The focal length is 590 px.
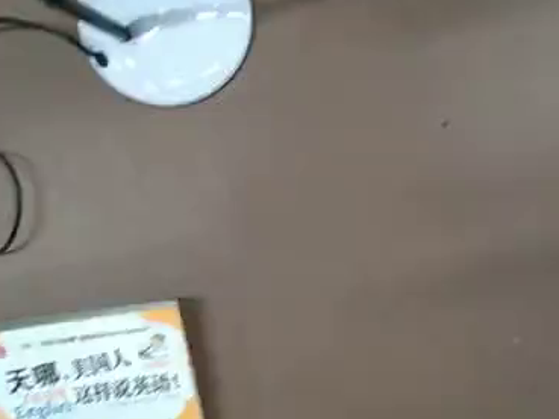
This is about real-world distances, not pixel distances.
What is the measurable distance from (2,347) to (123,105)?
22.6cm

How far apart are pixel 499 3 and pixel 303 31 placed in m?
0.160

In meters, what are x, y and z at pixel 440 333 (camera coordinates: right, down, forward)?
(0.137, 0.106, 0.489)

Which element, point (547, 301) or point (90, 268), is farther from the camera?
point (90, 268)

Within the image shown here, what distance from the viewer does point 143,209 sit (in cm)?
50.9

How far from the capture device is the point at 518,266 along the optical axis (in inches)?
18.94

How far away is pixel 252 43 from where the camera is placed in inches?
19.51

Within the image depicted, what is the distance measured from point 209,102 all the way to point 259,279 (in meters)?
0.153

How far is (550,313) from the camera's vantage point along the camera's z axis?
0.480m

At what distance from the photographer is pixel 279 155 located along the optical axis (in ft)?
1.630

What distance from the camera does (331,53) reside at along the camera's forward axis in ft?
1.609

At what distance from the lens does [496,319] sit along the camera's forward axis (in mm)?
484

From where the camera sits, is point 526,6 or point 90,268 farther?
point 90,268

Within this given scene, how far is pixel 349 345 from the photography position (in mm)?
496

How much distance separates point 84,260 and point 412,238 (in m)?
0.281

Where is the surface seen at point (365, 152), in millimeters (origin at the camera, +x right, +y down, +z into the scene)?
(72, -47, 490)

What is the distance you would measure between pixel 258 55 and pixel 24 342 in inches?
12.09

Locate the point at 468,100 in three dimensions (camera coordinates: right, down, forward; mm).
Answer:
(156, -89, 481)

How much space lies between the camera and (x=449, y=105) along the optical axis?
483mm

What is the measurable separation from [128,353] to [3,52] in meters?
0.271
